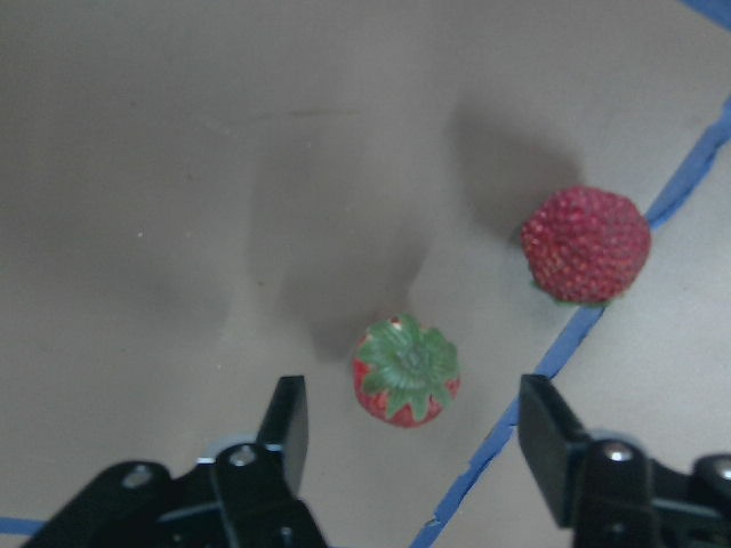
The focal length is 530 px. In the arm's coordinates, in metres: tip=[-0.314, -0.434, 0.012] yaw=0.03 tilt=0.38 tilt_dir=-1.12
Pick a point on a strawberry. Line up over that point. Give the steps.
Strawberry: at (404, 364)
Going straight down, the gripper lands at: (413, 401)
Gap right in the image: about -0.002 m
Gap up in the image: about 0.011 m
Image right, in the arm's axes = (cos(yaw), sin(yaw)) = (cos(0.03), sin(0.03)) = (1.000, 0.030)
Image up, in the arm's axes = (-sin(yaw), cos(yaw)) = (-0.030, 1.000)
Move = gap right * image right + gap up * image up = -0.002 * (1.000, 0.030) + 0.011 * (-0.030, 1.000) = (-0.002, 0.011) m
New position = tip + move = (-0.314, -0.434) + (-0.002, 0.011) = (-0.316, -0.423) m
Length of the move = sqrt((-0.002)^2 + 0.011^2) = 0.011 m
Lined up before moving (within 0.02 m)? 0.011 < 0.02, so yes
